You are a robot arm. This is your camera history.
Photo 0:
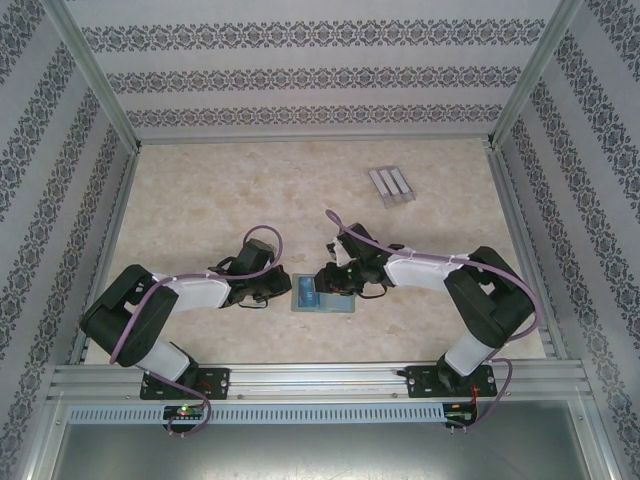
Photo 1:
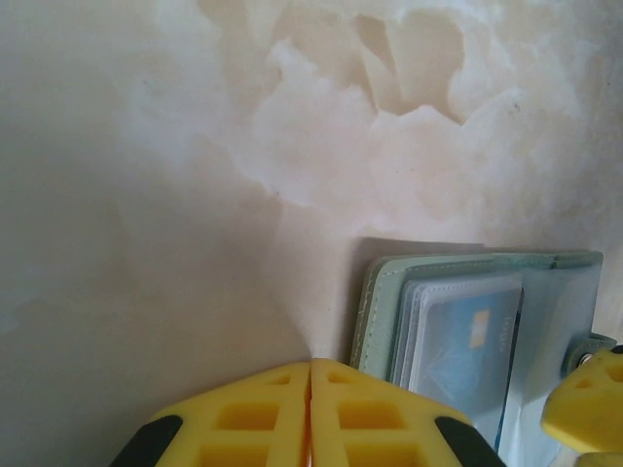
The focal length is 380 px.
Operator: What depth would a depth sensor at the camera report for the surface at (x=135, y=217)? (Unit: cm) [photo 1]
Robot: Roughly 6.5 centimetres
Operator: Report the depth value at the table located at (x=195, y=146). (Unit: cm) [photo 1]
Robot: Roughly 6.9 centimetres
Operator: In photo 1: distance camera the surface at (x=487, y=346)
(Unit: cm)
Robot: Roughly 12.1 centimetres
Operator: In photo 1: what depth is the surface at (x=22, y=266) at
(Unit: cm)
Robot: Roughly 5.7 centimetres
